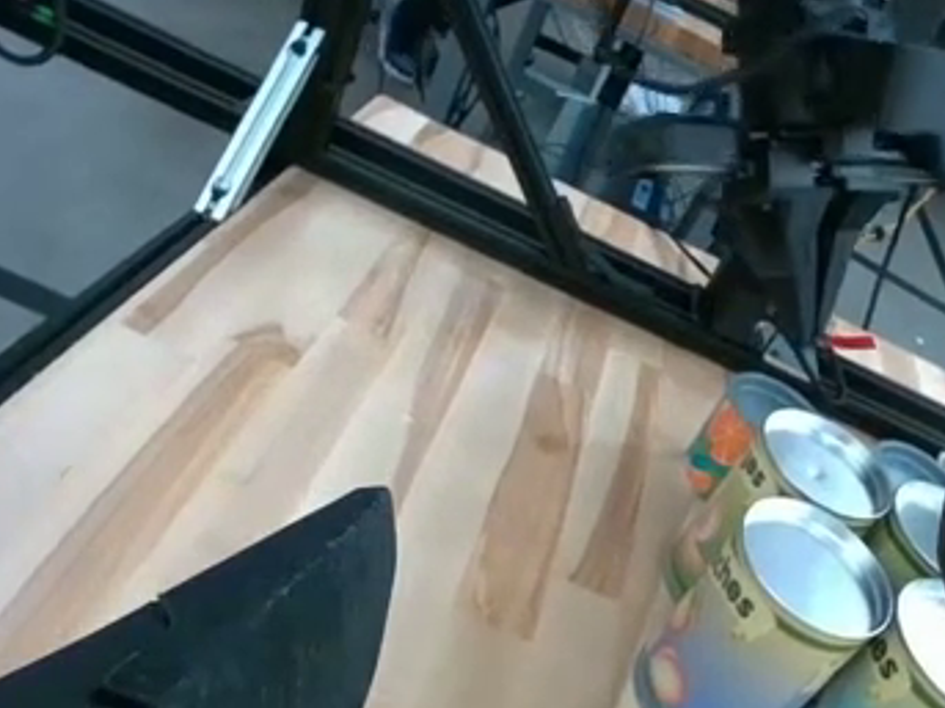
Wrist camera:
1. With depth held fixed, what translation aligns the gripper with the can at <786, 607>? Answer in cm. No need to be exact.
Right by 6 centimetres, then down by 14 centimetres.
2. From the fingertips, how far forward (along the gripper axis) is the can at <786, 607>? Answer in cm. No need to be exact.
18 centimetres.
